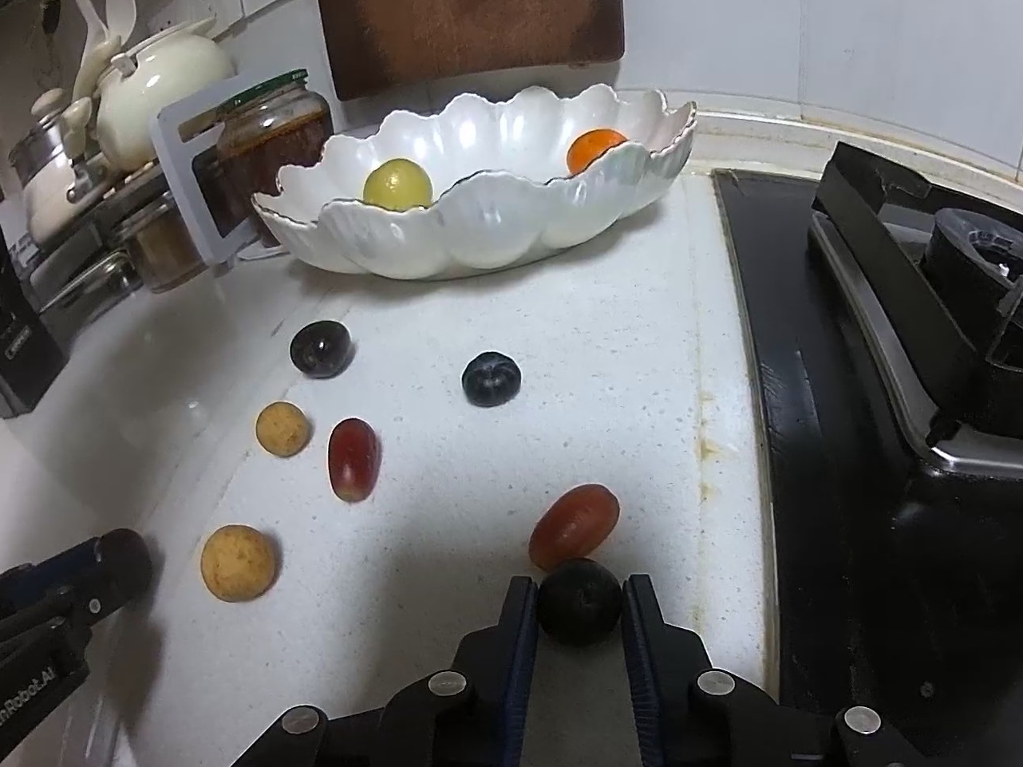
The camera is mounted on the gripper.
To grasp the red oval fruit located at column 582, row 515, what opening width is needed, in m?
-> 0.017 metres.
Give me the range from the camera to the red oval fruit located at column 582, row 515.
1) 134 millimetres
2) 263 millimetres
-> 1) 134 millimetres
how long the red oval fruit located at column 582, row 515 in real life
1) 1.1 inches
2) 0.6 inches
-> 1) 1.1 inches
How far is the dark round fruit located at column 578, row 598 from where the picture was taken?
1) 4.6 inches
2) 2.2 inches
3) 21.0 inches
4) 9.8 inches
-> 1) 4.6 inches
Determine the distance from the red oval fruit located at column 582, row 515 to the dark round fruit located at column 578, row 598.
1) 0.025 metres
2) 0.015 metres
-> 1) 0.025 metres
